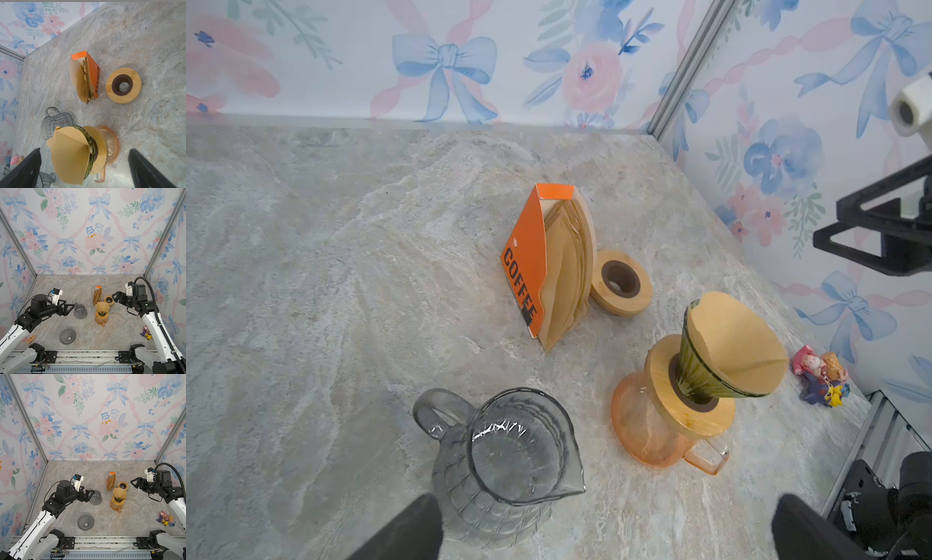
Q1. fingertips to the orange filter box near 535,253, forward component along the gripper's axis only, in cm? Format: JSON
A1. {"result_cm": 29.7}

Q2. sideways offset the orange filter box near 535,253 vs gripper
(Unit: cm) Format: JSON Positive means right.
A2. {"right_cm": -7.7}

